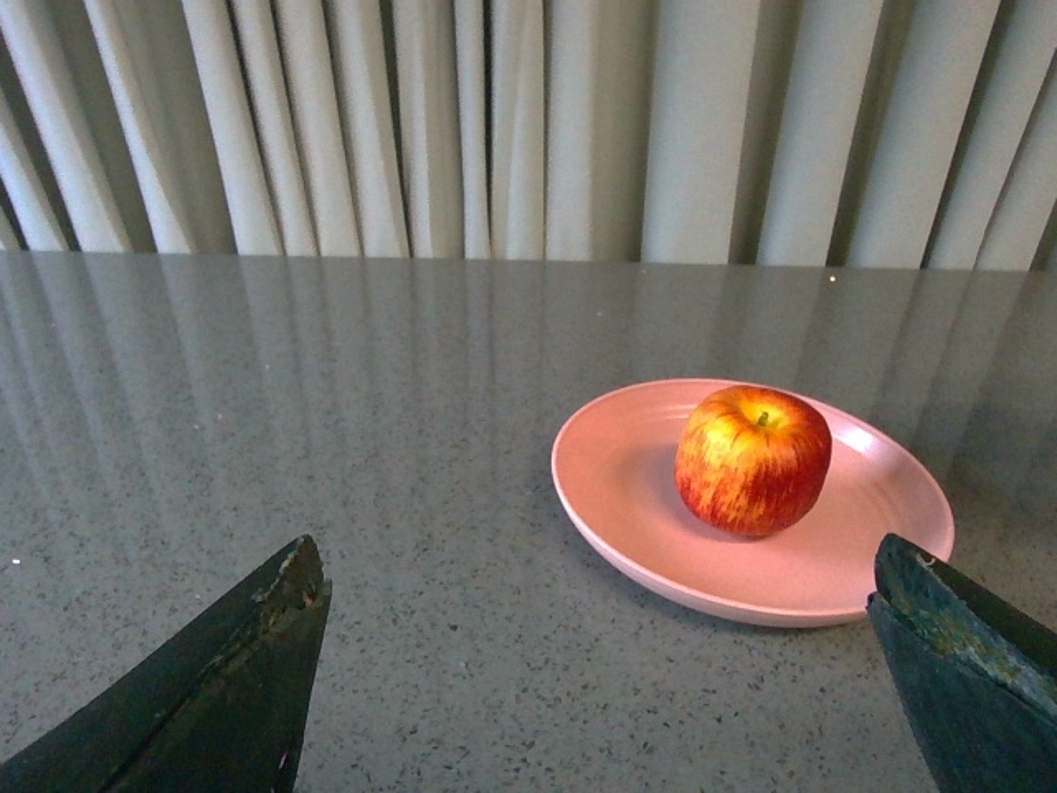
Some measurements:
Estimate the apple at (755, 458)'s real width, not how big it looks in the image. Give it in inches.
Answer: 2.6
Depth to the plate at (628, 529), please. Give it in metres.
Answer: 0.331
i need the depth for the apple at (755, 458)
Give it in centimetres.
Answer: 29.1
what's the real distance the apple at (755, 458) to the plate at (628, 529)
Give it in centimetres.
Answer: 7.5
